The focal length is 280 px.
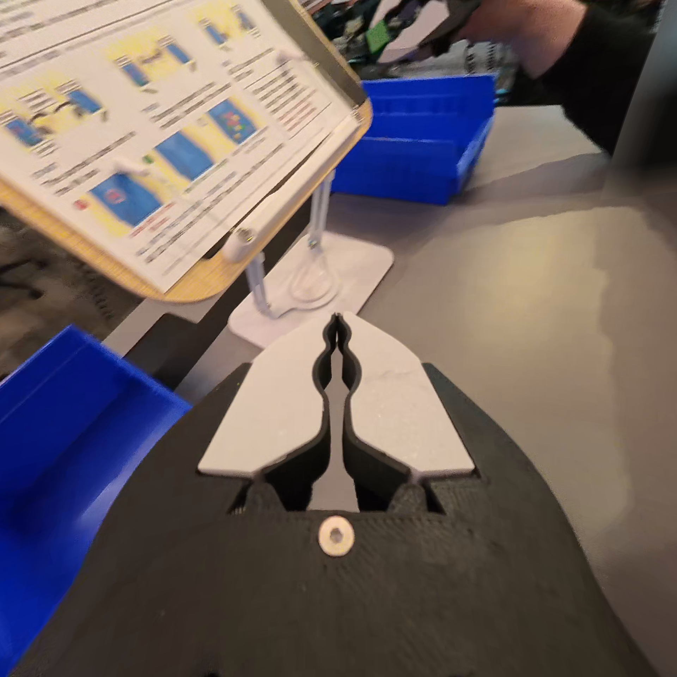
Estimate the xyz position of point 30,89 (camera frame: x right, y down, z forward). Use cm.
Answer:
(-19.2, -15.6, 17.8)

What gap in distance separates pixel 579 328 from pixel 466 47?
3897mm

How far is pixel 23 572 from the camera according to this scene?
0.265 meters

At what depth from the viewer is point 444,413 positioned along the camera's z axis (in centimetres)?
7.7

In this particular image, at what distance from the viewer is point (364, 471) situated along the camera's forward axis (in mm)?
71

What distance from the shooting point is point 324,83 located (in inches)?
11.80

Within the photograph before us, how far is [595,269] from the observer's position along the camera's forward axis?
1.130 feet

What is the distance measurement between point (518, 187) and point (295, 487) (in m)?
0.555

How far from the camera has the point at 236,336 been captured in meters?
0.396

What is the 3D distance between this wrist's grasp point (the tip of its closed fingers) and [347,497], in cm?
20.0

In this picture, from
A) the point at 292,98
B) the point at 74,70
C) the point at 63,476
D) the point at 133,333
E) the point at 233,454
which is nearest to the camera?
the point at 233,454

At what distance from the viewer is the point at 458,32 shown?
14.64 inches

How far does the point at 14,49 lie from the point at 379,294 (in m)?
0.355

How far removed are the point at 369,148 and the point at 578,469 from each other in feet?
1.534

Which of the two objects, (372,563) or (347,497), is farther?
(347,497)

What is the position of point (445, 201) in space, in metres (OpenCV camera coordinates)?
(0.170, -0.217, 0.449)

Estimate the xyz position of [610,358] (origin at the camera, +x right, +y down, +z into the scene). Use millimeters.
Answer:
(274, 20, 285)

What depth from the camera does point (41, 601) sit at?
25.1cm

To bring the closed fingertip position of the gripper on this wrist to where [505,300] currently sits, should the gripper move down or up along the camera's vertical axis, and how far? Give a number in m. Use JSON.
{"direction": "up", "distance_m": 0.035}

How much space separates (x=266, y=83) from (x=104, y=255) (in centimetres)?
21.7

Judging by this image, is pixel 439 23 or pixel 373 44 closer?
pixel 439 23

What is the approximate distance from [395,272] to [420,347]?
127 mm

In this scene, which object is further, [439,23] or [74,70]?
[439,23]

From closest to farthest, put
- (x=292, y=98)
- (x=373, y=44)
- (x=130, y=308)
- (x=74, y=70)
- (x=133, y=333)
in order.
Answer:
(x=74, y=70)
(x=292, y=98)
(x=373, y=44)
(x=133, y=333)
(x=130, y=308)

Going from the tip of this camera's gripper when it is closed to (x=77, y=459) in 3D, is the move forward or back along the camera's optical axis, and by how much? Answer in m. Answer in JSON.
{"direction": "forward", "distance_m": 0.194}

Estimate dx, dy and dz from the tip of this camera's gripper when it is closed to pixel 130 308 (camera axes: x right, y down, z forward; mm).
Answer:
(-1280, -173, 1604)

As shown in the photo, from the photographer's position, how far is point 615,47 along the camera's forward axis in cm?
34.5
